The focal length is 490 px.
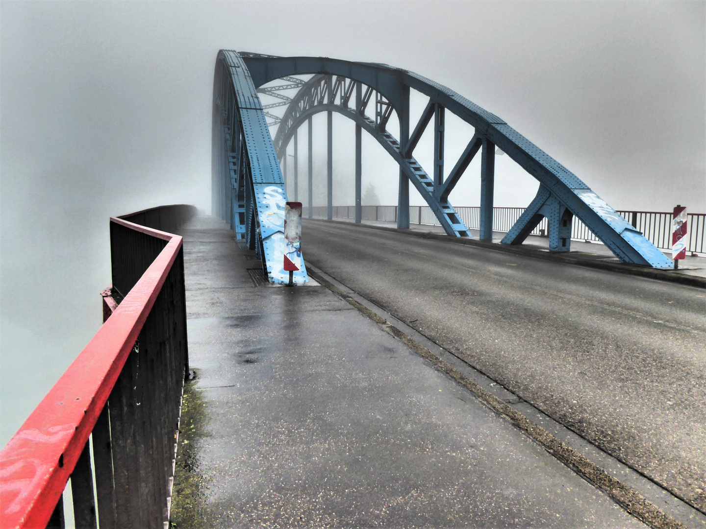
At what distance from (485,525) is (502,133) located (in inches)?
609

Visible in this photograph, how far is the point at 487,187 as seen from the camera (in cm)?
1750

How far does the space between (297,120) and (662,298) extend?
38792 millimetres

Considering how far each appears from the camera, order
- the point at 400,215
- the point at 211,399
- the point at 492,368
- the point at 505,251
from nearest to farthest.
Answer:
the point at 211,399
the point at 492,368
the point at 505,251
the point at 400,215

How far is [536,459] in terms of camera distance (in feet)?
9.67

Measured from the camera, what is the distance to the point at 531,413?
3.62 m

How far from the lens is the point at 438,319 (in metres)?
6.54

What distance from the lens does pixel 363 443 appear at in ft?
10.2

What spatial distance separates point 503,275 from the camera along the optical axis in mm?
10141

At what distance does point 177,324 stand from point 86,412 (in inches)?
115

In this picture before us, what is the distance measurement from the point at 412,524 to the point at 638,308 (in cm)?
627

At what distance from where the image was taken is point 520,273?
10484 millimetres

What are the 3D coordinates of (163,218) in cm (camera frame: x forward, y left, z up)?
(1873, 732, 179)

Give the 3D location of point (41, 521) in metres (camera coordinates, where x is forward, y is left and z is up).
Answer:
(0.78, 0.50, -0.41)

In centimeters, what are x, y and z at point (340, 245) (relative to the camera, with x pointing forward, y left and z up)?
(1656, 44, 64)

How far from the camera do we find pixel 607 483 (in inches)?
107

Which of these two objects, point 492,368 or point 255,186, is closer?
point 492,368

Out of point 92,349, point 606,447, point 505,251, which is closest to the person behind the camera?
point 92,349

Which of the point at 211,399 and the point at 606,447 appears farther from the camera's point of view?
the point at 211,399

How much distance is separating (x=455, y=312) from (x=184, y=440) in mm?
4563

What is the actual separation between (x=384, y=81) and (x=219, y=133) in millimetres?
17951

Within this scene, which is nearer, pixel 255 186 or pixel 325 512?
pixel 325 512

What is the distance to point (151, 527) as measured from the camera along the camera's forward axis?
1.89m
